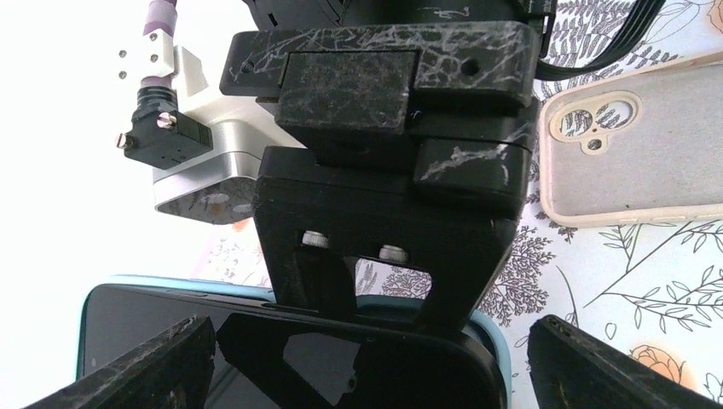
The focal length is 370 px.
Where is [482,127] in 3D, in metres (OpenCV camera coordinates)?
(0.021, -0.013, 0.064)

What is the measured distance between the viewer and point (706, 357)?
5.49 inches

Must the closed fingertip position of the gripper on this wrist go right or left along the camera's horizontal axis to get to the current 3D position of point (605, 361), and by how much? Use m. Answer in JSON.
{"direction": "right", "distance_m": 0.042}

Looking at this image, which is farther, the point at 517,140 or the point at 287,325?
the point at 287,325

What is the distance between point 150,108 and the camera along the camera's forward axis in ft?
0.385

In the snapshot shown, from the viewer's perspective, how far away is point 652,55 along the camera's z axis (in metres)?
0.187

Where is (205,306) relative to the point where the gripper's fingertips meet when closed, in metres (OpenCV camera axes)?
(-0.048, -0.004, 0.013)

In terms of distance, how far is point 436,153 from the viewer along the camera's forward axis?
2.60 inches

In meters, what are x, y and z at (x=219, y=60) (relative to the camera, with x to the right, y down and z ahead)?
(-0.151, -0.150, 0.387)

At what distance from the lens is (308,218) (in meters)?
0.090

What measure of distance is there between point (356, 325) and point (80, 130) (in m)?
0.359

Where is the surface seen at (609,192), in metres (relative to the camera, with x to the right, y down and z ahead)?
(0.119, -0.005, 0.177)

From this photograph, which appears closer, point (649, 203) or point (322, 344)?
point (322, 344)

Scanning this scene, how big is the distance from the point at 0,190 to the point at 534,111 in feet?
1.336

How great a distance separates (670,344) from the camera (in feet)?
0.481

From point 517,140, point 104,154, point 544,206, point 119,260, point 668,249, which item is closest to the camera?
point 517,140

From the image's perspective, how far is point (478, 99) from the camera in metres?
0.060

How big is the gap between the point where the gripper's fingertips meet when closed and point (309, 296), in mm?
19

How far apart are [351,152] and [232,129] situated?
0.068 meters

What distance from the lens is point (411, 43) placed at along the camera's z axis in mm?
64

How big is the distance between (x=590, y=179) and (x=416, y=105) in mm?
159

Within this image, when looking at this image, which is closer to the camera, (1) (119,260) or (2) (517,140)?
(2) (517,140)

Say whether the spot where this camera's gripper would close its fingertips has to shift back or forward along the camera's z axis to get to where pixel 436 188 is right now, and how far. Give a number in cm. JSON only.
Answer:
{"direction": "back", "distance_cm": 2.8}

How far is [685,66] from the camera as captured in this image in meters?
0.175

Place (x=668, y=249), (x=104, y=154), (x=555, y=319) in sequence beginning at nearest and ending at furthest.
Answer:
(x=555, y=319)
(x=668, y=249)
(x=104, y=154)

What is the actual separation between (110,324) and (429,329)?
0.373 ft

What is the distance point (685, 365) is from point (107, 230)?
1.434 feet
